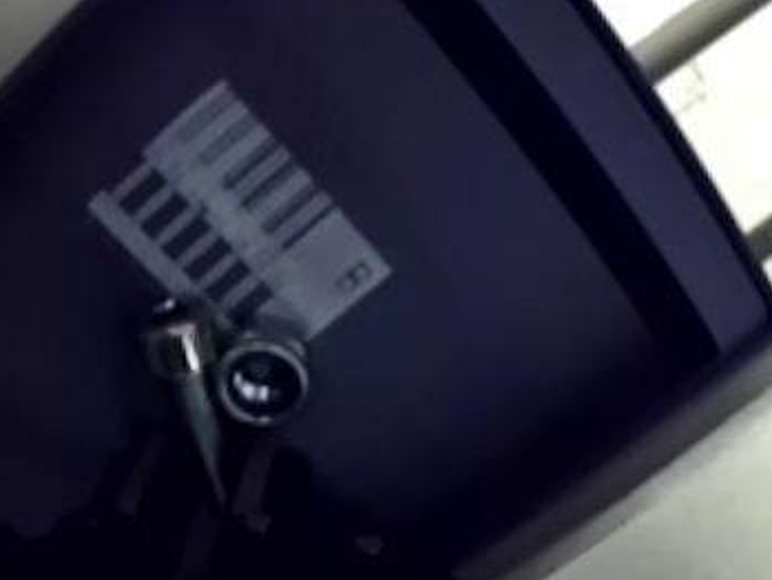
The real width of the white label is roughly 0.03m.
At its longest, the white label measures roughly 0.05m.
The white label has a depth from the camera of 0.16m.
